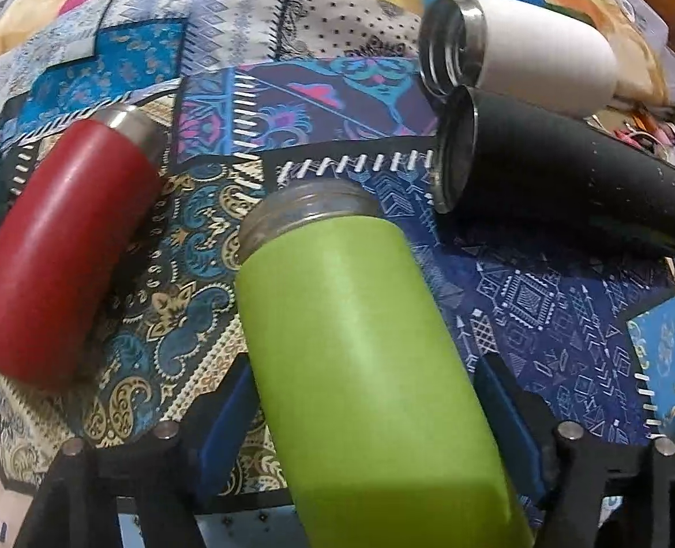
What is the depth separation between the lime green cup at pixel x=369, y=385 and the white cup at pixel x=531, y=44, the farther of the two? Say it as you would aloud.
Answer: Seven centimetres
What is the depth separation between the spot at x=202, y=427 and the spot at x=289, y=151, the farther of the two? Say it as you would aloud.
Answer: Eleven centimetres
What is the depth separation between the spot at x=336, y=416 and the black cup at pixel x=572, y=179, the farther of the two? Say it as you would aloud.
Answer: Five centimetres
What is the depth separation between the spot at x=518, y=418 and the spot at x=456, y=44, the farther of the two? Say it as you would aloud.
Answer: Nine centimetres
At what distance from the camera does the spot at x=532, y=487 appear? Say it as you would aloud.
Answer: Six centimetres
depth from camera for the spot at x=449, y=367
Say it as you would aloud.
Answer: Eight centimetres
How far do you reckon the white cup at pixel x=531, y=44 is from the lime green cup at pixel x=369, y=385? Say it as you would aloud.
Answer: Twenty centimetres
